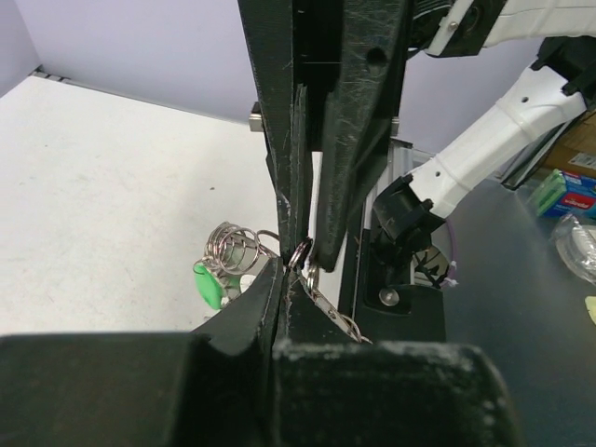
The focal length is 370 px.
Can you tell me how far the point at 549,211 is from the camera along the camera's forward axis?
689 mm

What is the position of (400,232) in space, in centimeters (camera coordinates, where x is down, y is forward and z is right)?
(0.6, 48.3, 13.8)

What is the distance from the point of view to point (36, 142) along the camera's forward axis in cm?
63.9

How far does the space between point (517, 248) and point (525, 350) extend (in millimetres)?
196

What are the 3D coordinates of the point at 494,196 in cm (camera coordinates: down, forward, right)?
(-6.3, 72.8, 39.6)

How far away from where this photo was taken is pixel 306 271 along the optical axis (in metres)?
0.142

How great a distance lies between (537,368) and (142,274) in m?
0.576

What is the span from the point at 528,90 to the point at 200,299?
0.467 meters

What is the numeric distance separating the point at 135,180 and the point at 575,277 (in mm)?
773

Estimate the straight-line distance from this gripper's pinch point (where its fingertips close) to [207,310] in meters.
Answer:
0.379

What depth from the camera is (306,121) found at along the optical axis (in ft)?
0.478

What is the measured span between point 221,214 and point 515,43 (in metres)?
0.556

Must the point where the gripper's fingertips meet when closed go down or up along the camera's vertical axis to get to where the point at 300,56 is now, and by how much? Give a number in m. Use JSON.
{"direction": "up", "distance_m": 0.084}

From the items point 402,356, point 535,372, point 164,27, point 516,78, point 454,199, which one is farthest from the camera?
point 164,27

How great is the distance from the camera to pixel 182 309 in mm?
493

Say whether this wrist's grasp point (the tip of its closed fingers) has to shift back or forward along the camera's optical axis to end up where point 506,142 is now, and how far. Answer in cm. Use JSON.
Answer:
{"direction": "forward", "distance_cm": 25.9}

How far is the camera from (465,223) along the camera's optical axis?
0.669 m

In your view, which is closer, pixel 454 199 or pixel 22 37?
pixel 454 199

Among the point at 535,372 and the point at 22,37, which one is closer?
the point at 535,372

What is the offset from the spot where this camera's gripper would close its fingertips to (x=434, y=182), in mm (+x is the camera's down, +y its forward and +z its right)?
(-73, 304, 177)

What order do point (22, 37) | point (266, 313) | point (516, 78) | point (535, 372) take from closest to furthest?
1. point (266, 313)
2. point (535, 372)
3. point (516, 78)
4. point (22, 37)

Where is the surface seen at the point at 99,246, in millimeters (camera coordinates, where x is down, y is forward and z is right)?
(27, 532, -288)

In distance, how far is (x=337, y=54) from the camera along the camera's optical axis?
0.142m

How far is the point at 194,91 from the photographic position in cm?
77.2

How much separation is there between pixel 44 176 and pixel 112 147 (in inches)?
4.69

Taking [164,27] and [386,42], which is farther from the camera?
[164,27]

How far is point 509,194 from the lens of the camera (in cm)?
73.8
